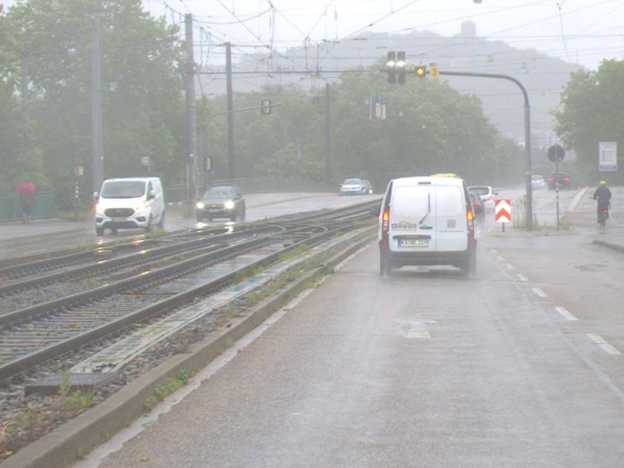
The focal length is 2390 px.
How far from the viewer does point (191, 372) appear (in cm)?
1892

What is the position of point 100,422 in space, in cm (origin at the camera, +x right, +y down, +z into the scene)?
(-127, 112, 1439)

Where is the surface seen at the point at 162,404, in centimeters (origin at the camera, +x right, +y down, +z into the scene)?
(-102, 117, 1654)

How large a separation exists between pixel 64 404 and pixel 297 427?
2001 millimetres

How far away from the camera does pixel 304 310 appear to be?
29838 mm

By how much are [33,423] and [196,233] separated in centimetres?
5542

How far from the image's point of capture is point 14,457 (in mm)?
12896

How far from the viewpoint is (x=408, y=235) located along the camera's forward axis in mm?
41926

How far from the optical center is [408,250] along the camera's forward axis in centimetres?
4216

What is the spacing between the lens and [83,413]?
1566 cm

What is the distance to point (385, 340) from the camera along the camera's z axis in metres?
24.2

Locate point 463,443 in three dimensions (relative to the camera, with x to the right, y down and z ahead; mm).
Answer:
(919, 1258, 14438)

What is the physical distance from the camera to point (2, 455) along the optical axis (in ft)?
42.9

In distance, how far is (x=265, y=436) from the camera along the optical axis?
1477 cm
